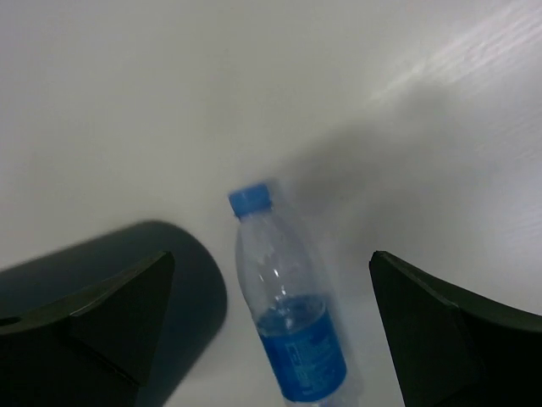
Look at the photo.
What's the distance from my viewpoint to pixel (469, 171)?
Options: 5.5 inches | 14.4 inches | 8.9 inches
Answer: 8.9 inches
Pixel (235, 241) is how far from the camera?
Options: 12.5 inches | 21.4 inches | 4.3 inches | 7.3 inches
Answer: 12.5 inches
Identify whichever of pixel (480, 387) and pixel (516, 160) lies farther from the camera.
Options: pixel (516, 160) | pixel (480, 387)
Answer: pixel (516, 160)
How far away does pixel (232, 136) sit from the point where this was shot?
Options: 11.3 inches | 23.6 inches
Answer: 11.3 inches
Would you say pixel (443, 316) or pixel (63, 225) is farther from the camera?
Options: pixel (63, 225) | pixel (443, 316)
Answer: pixel (63, 225)
